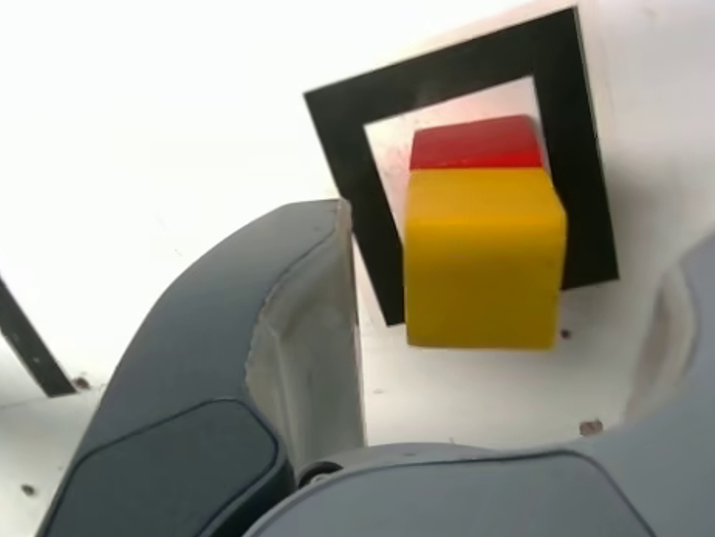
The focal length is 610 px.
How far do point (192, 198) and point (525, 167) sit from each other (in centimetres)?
13.6

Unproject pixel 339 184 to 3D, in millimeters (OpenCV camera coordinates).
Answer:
(-7, -33, 238)

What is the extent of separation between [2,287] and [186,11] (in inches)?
6.52

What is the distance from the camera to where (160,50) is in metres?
0.220

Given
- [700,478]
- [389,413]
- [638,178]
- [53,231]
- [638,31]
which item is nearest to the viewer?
[700,478]

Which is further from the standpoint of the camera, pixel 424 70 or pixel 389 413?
pixel 389 413

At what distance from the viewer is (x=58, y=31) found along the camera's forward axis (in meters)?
0.221

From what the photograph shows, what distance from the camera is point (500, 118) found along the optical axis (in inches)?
8.56

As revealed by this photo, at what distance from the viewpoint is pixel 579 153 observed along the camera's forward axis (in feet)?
0.724

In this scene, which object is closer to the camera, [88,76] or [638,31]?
[638,31]

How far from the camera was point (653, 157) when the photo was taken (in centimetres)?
21.8

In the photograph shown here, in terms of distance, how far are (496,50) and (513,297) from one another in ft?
0.303

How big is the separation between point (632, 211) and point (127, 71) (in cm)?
19.8

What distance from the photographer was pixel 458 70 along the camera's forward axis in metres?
0.211

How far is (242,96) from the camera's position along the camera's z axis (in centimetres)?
22.5

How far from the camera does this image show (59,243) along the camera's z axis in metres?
0.268

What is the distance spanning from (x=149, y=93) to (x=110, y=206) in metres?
0.055

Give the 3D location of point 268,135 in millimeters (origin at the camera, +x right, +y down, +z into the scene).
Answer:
(-34, -51, 231)

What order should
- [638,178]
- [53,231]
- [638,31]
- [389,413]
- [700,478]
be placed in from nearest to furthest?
1. [700,478]
2. [638,31]
3. [638,178]
4. [53,231]
5. [389,413]

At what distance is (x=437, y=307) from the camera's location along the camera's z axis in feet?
0.560

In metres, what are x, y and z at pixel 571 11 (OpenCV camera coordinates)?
(0.070, -0.084, 0.198)

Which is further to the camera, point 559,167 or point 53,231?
point 53,231
